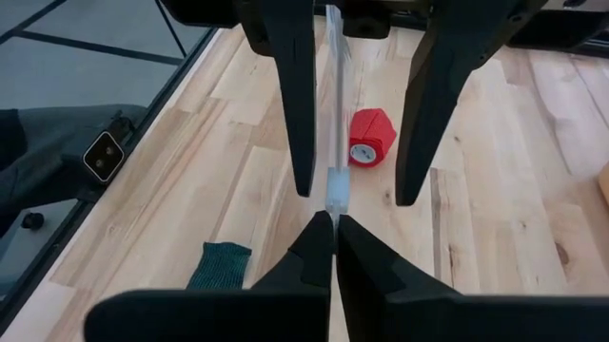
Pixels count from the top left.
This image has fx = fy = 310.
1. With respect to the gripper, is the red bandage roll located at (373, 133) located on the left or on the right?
right
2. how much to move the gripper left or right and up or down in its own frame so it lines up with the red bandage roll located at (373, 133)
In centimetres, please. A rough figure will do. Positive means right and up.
(6, -2)
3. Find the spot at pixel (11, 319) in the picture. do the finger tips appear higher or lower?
higher
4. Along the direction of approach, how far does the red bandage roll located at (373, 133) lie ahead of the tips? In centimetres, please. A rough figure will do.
24
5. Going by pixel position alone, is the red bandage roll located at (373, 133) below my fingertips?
no
